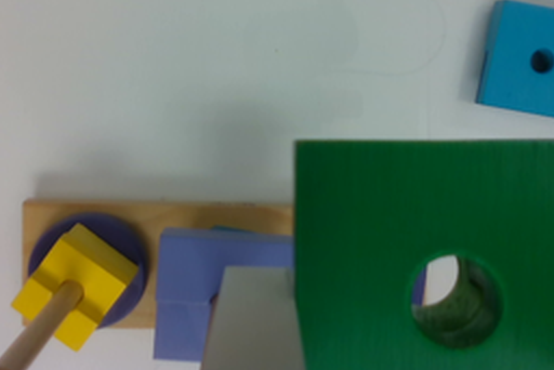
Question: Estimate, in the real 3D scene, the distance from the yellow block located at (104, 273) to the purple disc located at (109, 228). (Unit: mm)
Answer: around 36mm

